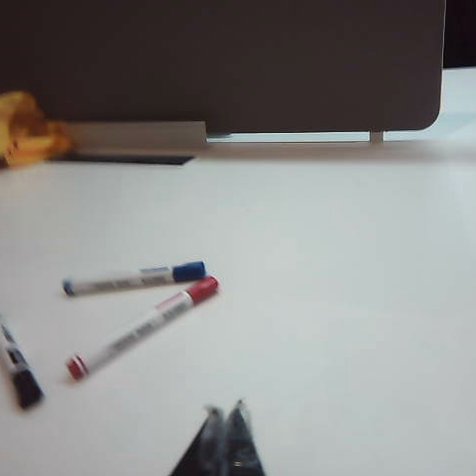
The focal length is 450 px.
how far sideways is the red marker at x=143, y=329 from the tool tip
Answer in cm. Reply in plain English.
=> It comes to 10.3 centimeters left.
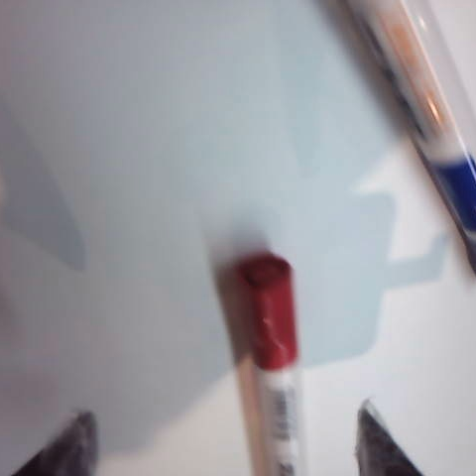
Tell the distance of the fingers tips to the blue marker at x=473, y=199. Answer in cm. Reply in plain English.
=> 8.9 centimeters, roughly.
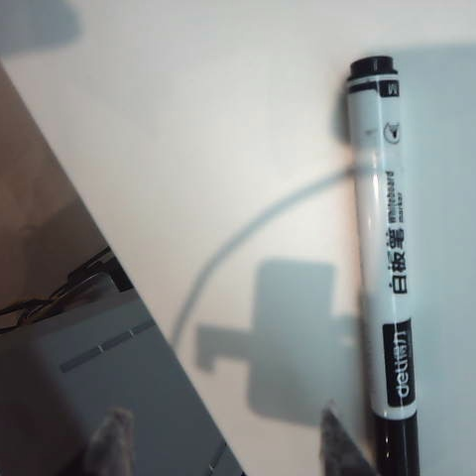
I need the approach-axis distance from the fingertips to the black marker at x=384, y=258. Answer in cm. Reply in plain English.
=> 5.5 centimeters or so.
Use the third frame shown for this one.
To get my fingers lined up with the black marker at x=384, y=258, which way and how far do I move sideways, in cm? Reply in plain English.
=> For the black marker at x=384, y=258: 4.3 centimeters right.
